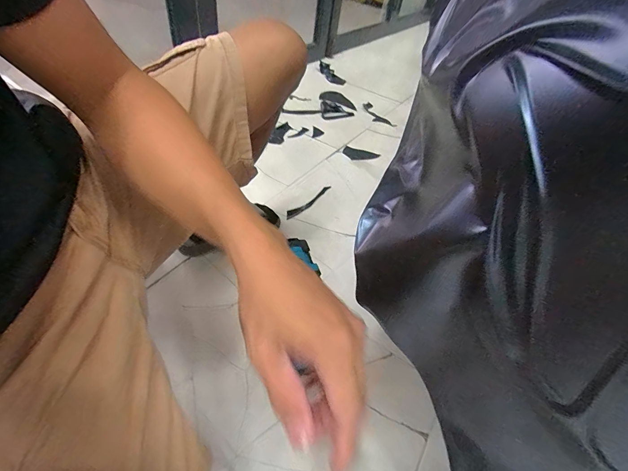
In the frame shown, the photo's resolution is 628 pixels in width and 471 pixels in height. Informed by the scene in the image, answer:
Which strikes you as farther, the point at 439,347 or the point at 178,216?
the point at 178,216

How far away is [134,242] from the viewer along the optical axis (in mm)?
370

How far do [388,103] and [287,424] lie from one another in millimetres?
1570

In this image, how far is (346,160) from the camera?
3.738 feet

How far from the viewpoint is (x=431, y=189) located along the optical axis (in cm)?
21.0

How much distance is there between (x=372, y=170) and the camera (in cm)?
109.7

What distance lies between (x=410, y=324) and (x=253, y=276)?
113mm

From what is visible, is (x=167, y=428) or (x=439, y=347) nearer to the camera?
(x=439, y=347)

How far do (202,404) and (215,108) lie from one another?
18.43 inches

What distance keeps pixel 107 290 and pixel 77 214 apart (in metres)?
0.09

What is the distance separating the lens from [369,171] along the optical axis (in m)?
1.09

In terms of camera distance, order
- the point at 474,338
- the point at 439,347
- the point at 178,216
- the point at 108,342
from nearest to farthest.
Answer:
the point at 474,338 → the point at 439,347 → the point at 178,216 → the point at 108,342

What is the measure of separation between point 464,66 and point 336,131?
1163mm

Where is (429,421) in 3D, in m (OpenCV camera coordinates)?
(0.200, 0.322, 0.541)

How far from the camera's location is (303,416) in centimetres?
17.6

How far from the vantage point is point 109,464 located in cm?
27.9

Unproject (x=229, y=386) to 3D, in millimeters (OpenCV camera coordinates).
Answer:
(-148, 262, 545)

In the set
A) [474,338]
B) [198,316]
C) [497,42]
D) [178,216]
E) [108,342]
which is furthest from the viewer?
[198,316]

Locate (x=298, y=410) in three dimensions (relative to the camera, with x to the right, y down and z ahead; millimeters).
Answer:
(-9, 98, 176)

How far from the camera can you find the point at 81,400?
0.29 metres

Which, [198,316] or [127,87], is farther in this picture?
[198,316]

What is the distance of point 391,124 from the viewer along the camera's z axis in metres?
1.37

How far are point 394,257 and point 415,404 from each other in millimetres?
464
